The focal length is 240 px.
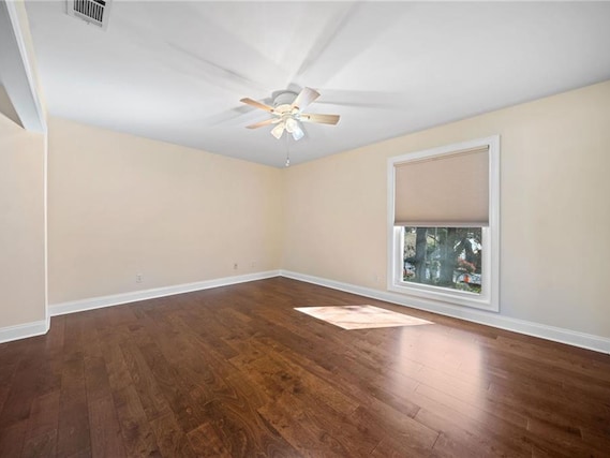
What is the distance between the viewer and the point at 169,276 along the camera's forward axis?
12.7 ft

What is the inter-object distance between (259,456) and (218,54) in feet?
8.58

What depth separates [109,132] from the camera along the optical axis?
326 cm

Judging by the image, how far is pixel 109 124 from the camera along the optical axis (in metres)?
3.08

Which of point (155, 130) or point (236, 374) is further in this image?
point (155, 130)

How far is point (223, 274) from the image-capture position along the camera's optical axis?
456 centimetres

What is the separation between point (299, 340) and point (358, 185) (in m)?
2.72

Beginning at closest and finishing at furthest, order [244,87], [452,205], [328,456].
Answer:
[328,456]
[244,87]
[452,205]

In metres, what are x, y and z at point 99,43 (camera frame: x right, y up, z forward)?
(-1.52, 1.36, 1.70)

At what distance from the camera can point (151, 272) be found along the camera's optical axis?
12.0 feet

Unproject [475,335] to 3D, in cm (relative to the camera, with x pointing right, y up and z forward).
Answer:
(179, -113, 271)

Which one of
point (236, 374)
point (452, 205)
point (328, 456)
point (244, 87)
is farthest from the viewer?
point (452, 205)

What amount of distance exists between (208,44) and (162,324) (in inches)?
111

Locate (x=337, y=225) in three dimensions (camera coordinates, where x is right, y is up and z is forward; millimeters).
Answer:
(565, 58, 4523)

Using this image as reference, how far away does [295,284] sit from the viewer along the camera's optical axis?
471 cm

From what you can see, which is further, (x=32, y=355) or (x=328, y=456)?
(x=32, y=355)

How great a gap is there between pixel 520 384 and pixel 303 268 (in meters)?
3.62

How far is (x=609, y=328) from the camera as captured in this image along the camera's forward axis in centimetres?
238

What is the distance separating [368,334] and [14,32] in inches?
137

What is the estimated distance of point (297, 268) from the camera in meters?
5.25

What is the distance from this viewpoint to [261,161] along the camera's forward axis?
4.93 metres

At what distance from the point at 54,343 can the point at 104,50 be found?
2660 mm

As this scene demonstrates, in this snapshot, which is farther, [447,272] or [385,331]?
[447,272]
